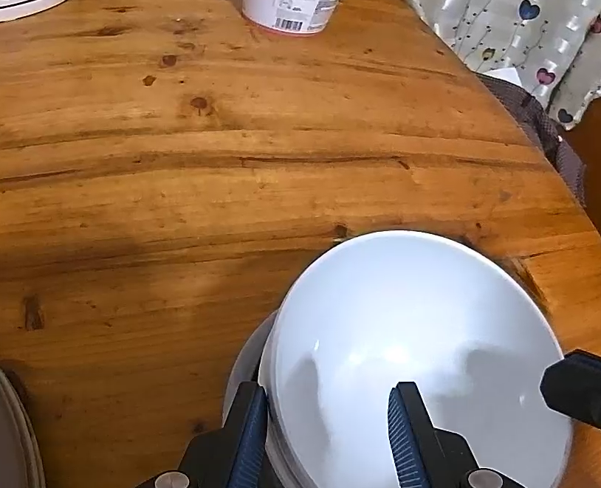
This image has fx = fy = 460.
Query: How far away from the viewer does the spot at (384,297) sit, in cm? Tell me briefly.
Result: 16.6 cm.
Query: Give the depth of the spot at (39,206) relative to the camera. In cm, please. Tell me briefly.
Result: Roughly 22.5 cm from the viewpoint.
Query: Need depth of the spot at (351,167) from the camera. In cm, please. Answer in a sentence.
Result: It's 30.7 cm away.
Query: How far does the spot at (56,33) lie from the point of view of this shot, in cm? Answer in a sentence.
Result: Its depth is about 33.6 cm.
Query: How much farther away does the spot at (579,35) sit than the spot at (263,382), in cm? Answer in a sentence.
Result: The spot at (579,35) is 62.3 cm farther back.
